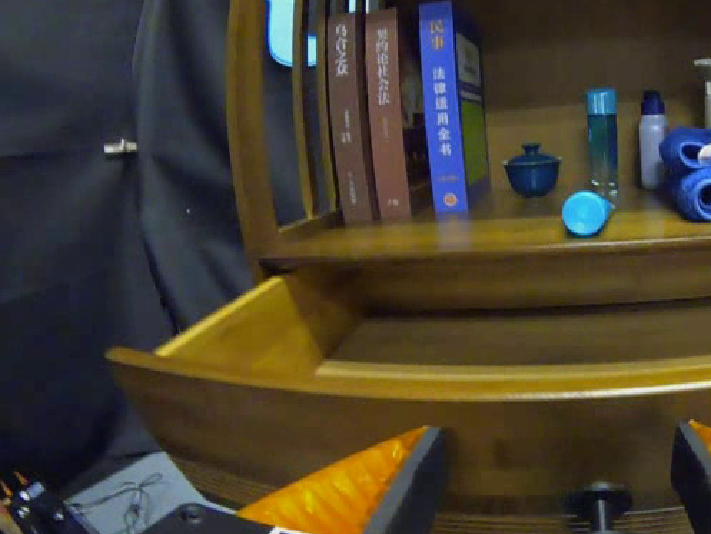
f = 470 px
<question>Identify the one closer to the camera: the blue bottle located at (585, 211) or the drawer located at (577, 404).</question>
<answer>drawer</answer>
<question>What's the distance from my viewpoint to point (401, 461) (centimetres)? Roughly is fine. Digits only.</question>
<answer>13</answer>
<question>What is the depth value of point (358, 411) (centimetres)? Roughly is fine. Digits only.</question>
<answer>17</answer>
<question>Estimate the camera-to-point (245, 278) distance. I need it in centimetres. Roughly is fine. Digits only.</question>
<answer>126</answer>
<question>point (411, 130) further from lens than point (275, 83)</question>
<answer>no</answer>
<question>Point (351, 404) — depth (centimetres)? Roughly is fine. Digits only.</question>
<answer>17</answer>
